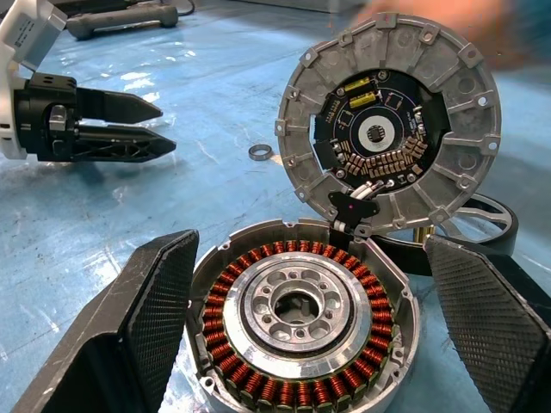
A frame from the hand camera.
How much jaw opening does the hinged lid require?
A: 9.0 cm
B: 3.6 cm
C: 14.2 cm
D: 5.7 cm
A
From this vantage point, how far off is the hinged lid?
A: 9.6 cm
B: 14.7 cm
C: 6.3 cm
B
